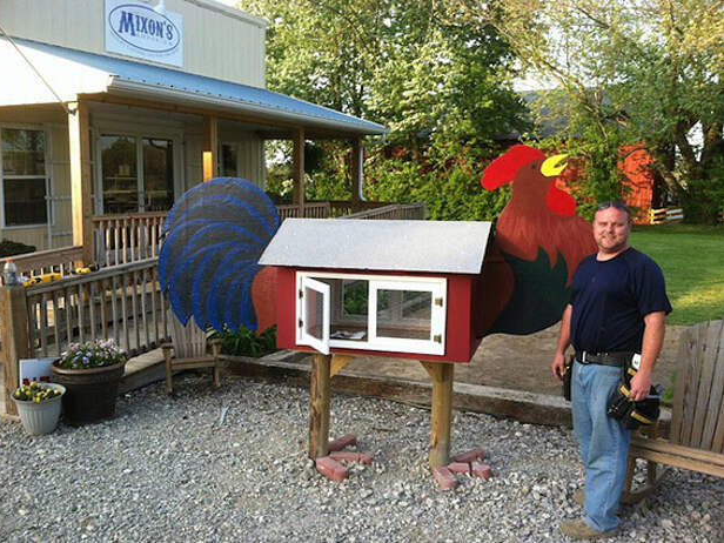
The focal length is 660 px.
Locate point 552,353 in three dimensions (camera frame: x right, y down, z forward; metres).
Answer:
(2.17, 0.93, 7.49)

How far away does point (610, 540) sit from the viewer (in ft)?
11.6

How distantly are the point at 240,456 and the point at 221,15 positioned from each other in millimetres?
11738

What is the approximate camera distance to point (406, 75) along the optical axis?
22175mm

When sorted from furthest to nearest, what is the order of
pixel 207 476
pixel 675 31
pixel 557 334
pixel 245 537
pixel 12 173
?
pixel 675 31
pixel 12 173
pixel 557 334
pixel 207 476
pixel 245 537

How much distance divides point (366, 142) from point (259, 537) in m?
20.1

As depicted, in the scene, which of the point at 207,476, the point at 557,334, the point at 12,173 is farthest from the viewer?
the point at 12,173

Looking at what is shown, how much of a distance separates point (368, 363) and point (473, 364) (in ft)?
3.68

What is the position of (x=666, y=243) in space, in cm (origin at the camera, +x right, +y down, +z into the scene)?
(783, -71, 1690)

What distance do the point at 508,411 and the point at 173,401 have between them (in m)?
2.89

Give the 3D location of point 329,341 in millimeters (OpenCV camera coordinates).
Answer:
(-202, 437, 4109)

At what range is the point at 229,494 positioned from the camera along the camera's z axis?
4.05 metres

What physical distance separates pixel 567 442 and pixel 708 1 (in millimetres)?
18056

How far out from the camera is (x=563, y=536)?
357cm

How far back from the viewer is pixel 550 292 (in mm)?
4115

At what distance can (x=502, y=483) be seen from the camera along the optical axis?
4.22 meters

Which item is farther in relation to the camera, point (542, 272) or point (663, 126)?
point (663, 126)

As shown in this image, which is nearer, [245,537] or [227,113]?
[245,537]

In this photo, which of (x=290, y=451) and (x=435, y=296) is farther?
(x=290, y=451)

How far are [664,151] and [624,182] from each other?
2.16 m

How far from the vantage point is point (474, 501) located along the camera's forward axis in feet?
13.1

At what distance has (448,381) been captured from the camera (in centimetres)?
420

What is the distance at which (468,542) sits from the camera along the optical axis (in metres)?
3.52
